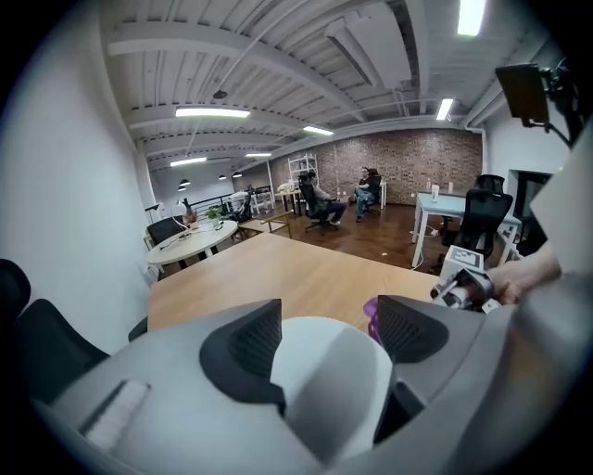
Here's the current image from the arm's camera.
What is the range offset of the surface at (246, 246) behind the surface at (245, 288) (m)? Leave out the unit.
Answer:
0.340
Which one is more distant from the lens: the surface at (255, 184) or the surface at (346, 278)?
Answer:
surface at (255, 184)
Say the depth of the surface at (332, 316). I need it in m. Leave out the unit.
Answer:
0.351
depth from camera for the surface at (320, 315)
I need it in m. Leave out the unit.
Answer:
0.362
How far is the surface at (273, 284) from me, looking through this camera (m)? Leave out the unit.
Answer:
0.506
